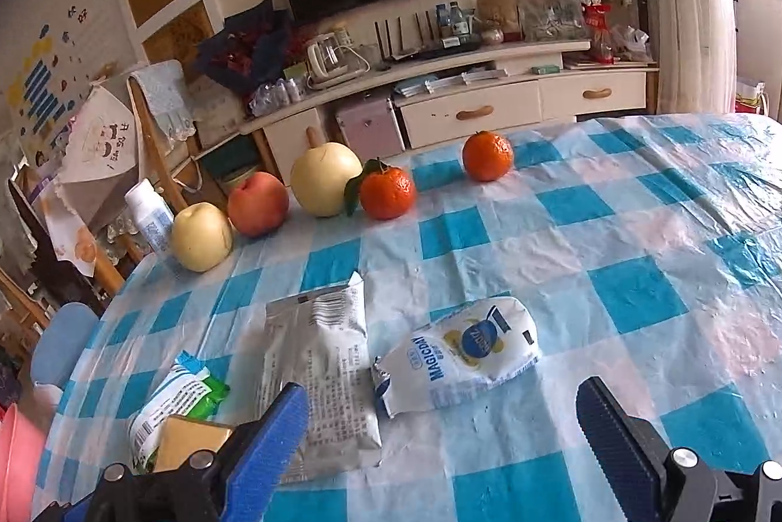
Sweeping your eyes across this photo in one direction, from which side, left or right, should you start so that the long silver packet at (317, 330) is seen before the white pack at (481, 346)?
Options: left | right
Answer: left
If x increases rightward in the image, is the image x of the white pack minus the image x of the long silver packet at (317, 330) negative or positive?
Options: positive | negative
Answer: positive
